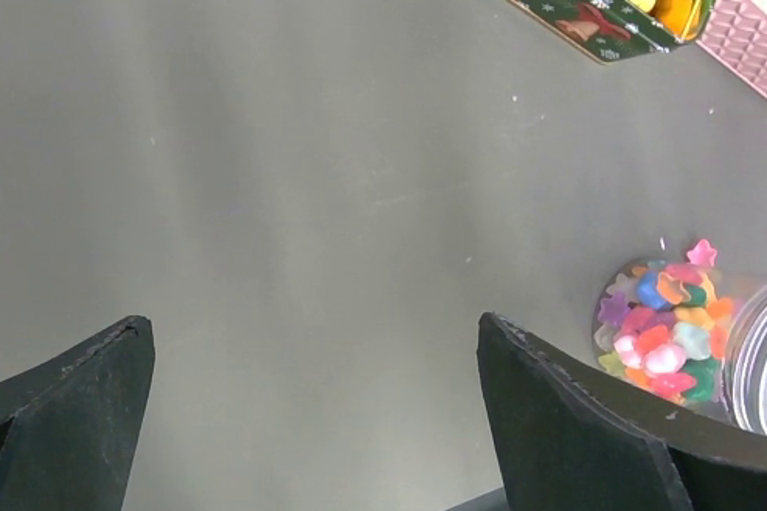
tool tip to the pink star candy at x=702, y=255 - 14.0 inches.
